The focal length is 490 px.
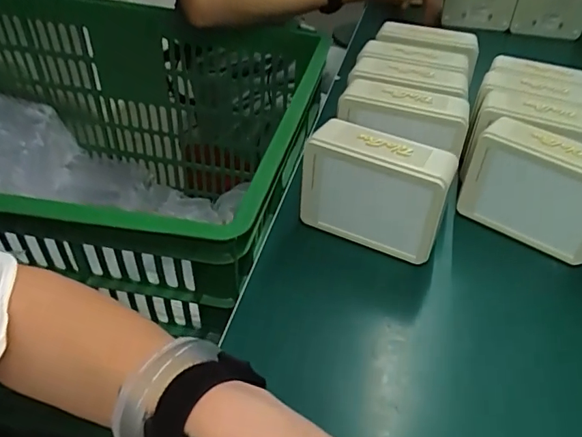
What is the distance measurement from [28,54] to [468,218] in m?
0.785

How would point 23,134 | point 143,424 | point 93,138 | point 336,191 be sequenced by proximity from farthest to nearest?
1. point 93,138
2. point 23,134
3. point 336,191
4. point 143,424

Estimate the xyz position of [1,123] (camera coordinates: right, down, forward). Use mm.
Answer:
(-482, -158, 858)

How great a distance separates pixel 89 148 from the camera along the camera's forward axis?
3.237 feet

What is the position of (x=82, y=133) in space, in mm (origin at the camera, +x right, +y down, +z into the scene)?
(-397, -162, 969)

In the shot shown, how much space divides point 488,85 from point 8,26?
0.777 meters

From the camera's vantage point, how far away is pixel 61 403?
0.980 ft

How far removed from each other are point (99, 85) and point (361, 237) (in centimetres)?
61.6

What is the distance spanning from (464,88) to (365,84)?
0.110 meters

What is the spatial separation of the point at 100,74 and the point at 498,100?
2.174 feet

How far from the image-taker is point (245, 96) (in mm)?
886

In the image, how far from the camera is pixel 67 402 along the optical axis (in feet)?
0.969

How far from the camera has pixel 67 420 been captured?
0.689 metres

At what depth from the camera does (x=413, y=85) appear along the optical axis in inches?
21.12

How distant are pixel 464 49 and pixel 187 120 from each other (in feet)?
1.707

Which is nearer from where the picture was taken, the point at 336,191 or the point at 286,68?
the point at 336,191

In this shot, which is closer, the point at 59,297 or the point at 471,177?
the point at 59,297

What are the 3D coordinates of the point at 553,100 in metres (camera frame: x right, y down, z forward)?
(0.280, -0.126, 0.509)

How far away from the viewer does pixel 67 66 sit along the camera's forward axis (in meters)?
0.870

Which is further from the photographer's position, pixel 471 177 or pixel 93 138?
pixel 93 138

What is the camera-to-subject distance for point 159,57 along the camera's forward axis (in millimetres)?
848

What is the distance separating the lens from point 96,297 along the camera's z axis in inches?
12.43

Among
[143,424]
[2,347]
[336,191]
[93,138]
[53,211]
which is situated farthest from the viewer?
[93,138]
